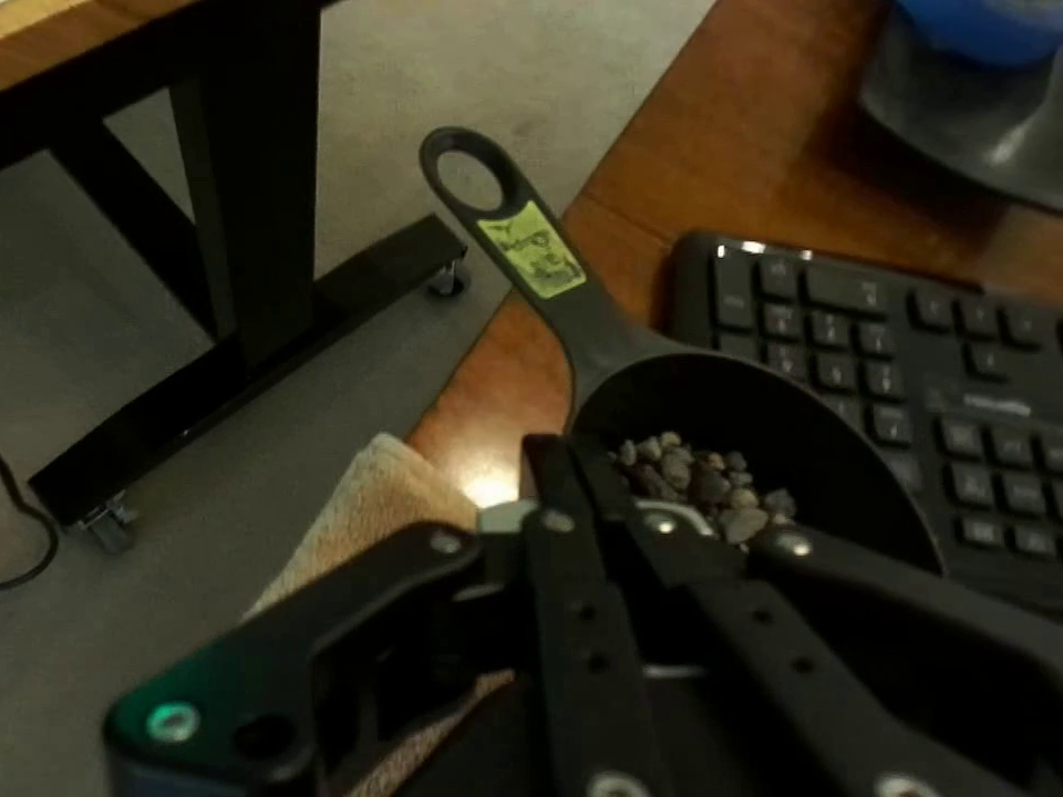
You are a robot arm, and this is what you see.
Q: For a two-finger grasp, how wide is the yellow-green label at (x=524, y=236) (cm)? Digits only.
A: 1.3
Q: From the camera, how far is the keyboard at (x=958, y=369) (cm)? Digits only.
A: 31.1
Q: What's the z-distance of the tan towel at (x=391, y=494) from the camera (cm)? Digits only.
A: 27.7
